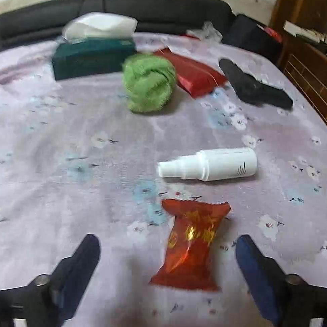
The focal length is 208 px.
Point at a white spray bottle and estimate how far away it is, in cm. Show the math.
Position in the image: (210, 165)
Endpoints: (205, 149), (208, 181)
Span in the image = √((208 - 205)² + (181 - 149)²) = 32 px
Real span ≈ 2.9 cm
Distance from the camera = focal length × real span / span in the image = 208 × 2.9 / 32 = 18.8 cm
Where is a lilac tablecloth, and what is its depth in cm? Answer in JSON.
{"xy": [35, 173], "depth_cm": 18.2}
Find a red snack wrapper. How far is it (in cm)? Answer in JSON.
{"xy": [191, 244], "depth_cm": 13.0}
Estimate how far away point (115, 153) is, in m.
0.211
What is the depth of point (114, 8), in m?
0.911
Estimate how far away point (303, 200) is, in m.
0.207
